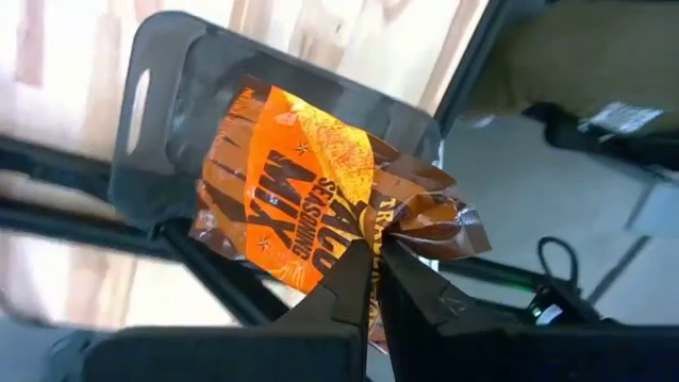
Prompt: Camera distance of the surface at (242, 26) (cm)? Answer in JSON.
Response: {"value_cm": 26.4}

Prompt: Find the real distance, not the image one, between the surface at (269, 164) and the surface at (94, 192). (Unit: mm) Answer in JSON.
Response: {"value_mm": 226}

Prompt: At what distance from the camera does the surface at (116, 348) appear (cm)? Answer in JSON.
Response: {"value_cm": 3.5}

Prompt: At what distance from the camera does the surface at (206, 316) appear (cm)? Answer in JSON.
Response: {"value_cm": 38.1}

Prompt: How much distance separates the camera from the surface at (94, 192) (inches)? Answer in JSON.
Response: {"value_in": 10.9}

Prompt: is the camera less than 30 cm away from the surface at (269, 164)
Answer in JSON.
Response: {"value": true}

